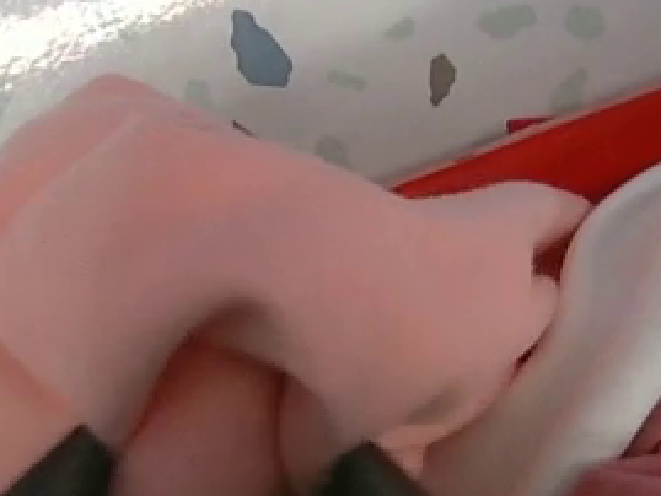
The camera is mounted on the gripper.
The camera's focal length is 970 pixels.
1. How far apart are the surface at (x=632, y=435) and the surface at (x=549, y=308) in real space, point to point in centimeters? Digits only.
2.3
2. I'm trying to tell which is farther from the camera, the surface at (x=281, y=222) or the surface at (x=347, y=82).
surface at (x=347, y=82)
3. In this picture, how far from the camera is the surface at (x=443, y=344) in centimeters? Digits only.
14.1
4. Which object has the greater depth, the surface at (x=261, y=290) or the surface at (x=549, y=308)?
surface at (x=549, y=308)
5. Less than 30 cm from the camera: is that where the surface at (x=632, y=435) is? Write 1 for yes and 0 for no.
1
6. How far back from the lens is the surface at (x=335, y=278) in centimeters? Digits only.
13.2
